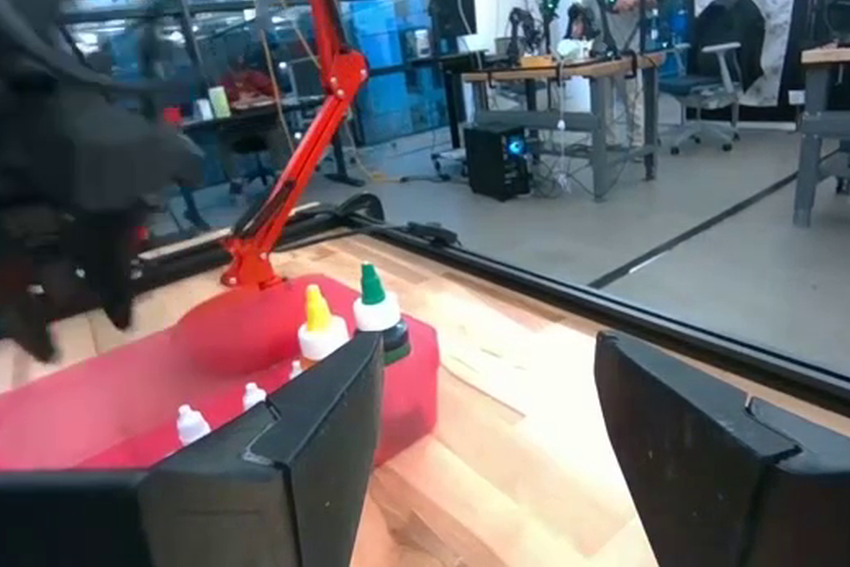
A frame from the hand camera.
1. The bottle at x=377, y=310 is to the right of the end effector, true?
no
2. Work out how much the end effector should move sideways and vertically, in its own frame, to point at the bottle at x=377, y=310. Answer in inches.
2.1 in to the left; 3.0 in down
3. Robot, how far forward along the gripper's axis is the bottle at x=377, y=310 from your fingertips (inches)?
7.7 in
